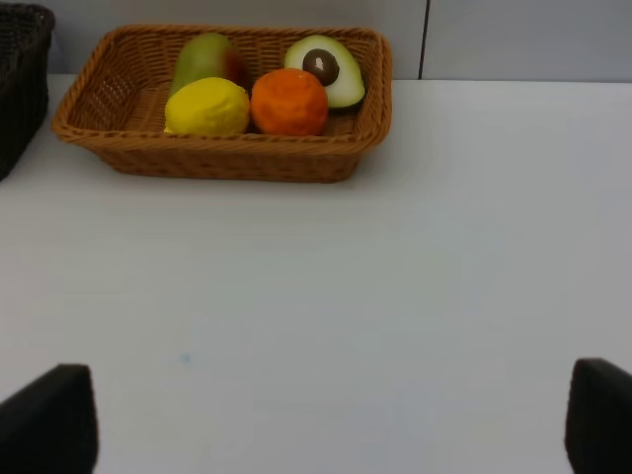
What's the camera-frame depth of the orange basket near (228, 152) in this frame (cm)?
The camera is 50.3 cm from the orange basket near (228, 152).
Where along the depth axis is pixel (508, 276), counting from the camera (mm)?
478 mm from the camera.
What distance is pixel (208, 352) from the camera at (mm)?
Approximately 440 mm.
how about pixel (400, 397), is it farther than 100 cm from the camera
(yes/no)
no
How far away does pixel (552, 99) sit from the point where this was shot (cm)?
Somewhere near 63.9 cm.
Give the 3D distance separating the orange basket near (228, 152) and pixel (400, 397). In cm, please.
Somewhere around 24.3 cm.
